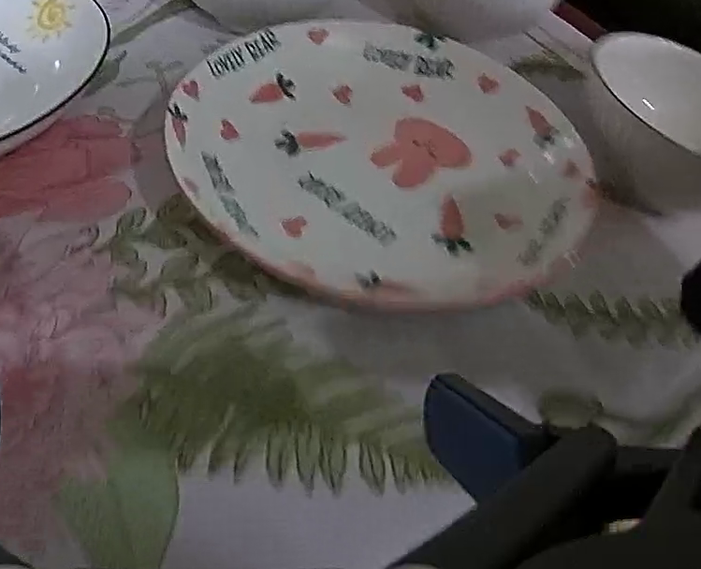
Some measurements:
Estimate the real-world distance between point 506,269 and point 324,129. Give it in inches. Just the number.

4.8

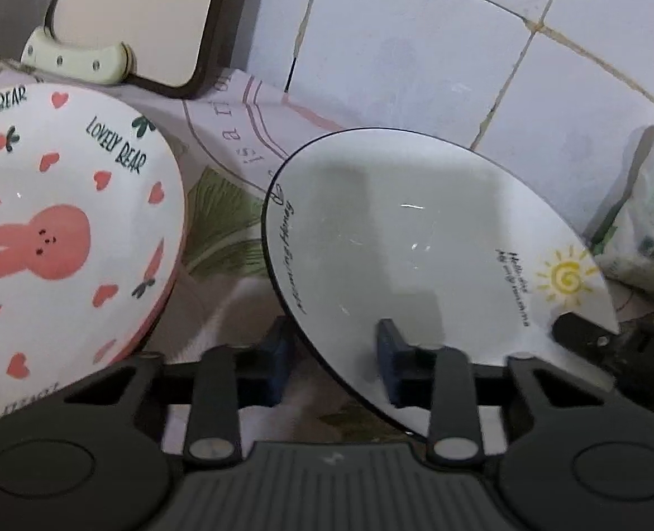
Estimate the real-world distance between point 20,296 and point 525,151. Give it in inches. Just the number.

13.1

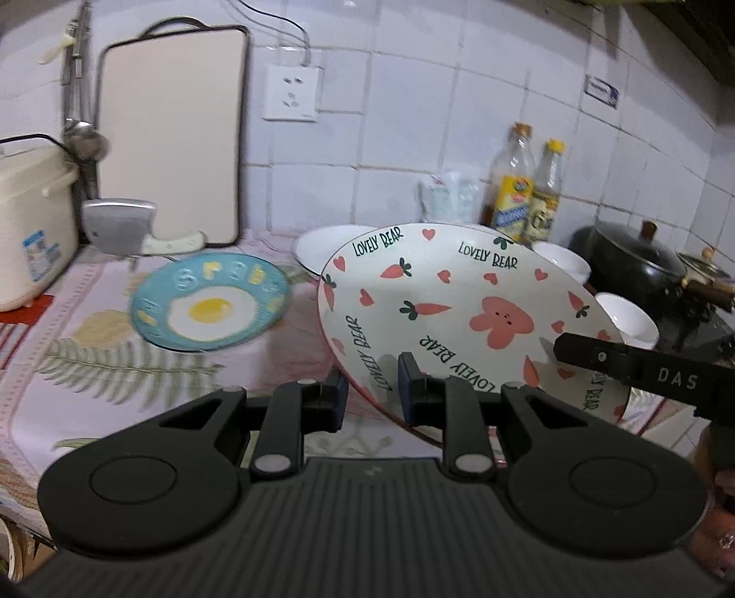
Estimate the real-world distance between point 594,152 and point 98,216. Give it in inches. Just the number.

41.0

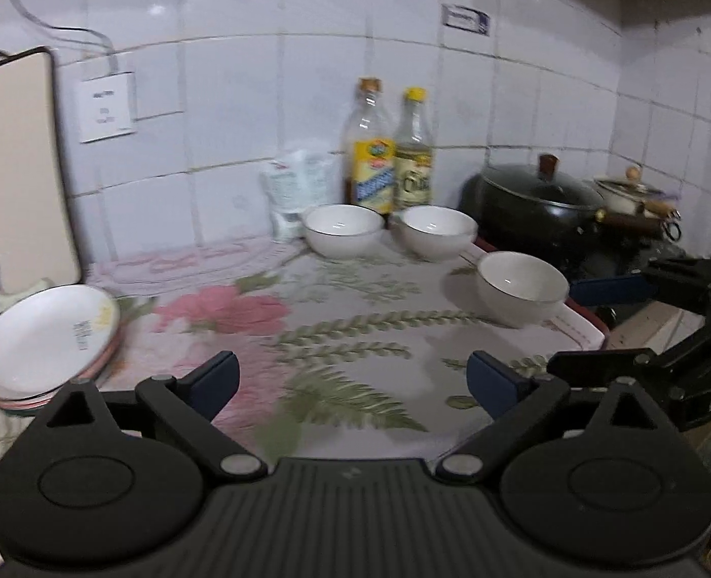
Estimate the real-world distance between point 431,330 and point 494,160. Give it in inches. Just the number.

21.6

